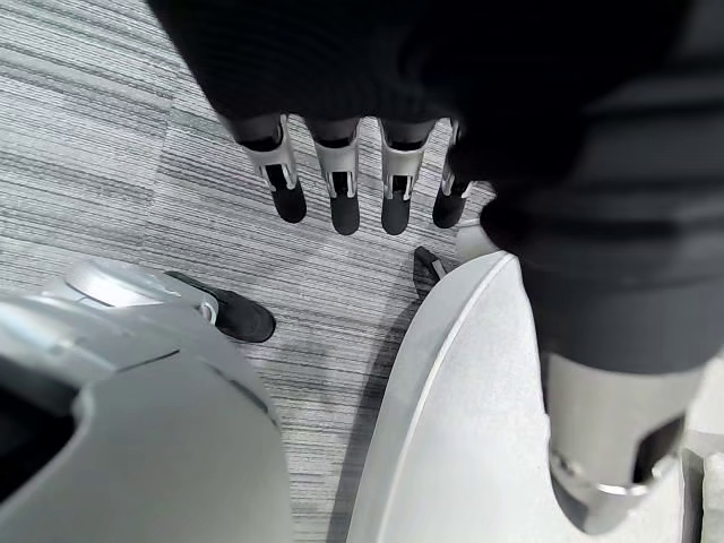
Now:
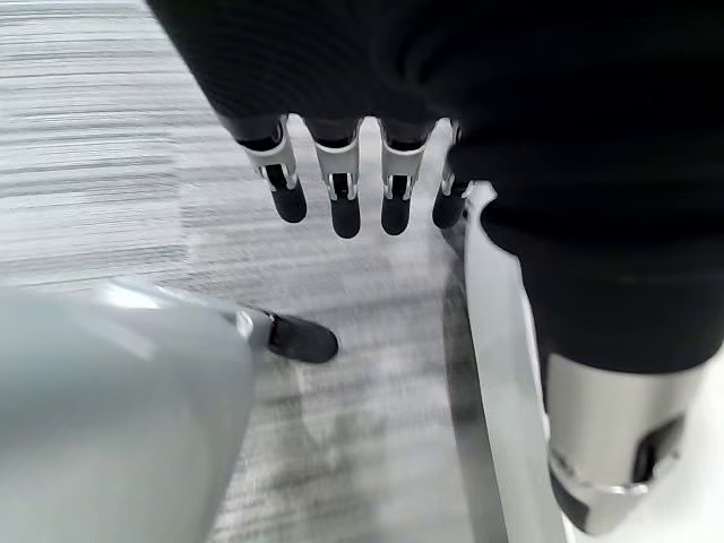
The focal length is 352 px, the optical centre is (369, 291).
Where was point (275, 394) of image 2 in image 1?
hidden
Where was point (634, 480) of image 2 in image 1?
on the gripper
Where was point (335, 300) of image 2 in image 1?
[285, 299]
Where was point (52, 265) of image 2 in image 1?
[11, 162]
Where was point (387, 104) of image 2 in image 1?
on the gripper
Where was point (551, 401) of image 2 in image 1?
on the gripper
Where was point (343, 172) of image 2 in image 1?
on the gripper
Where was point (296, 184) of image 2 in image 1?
on the gripper
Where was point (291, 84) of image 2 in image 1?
on the gripper
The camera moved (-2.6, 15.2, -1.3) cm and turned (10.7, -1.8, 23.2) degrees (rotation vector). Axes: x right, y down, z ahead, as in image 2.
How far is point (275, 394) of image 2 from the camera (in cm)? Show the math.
Same point in image 1: hidden, so can't triangulate
Depth by eye ≈ 53.5 cm
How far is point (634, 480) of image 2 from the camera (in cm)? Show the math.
Same point in image 1: it moves with the camera, so can't triangulate
Depth by eye ≈ 6.5 cm
